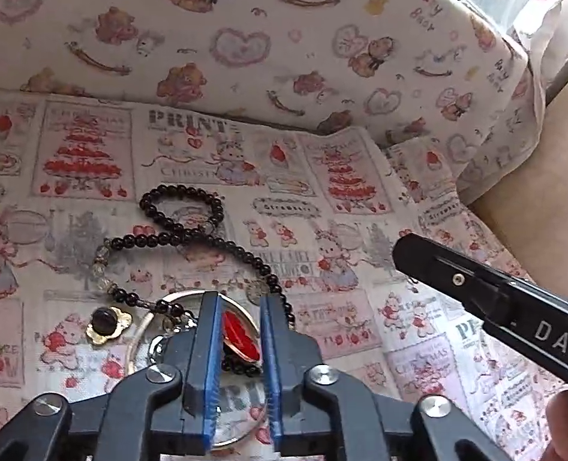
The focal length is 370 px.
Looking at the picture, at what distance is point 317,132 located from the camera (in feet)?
0.938

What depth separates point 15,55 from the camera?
0.474 ft

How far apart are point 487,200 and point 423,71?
0.740ft

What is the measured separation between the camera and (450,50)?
0.239 metres

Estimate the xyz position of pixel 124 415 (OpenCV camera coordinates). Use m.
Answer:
(-0.031, 0.038, 0.063)

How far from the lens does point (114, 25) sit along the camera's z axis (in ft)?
0.510

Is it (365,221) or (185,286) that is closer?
(185,286)

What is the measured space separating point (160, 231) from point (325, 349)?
0.098m

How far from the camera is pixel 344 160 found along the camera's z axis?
0.273 metres

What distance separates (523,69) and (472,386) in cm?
28.2

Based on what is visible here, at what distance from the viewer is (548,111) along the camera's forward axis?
1.086ft

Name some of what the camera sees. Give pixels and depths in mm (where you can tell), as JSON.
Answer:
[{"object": "red heart charm", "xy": [239, 336], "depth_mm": 150}, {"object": "bead necklace", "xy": [181, 228]}, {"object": "metal hoop", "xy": [145, 347]}]

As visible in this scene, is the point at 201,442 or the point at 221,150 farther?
the point at 221,150

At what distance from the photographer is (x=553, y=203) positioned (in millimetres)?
334

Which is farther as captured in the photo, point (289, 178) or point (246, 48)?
point (289, 178)

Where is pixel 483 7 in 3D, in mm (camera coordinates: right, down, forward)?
(203, -209, 272)

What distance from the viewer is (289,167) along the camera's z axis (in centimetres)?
24.3

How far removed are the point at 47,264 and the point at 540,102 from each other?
1.436ft
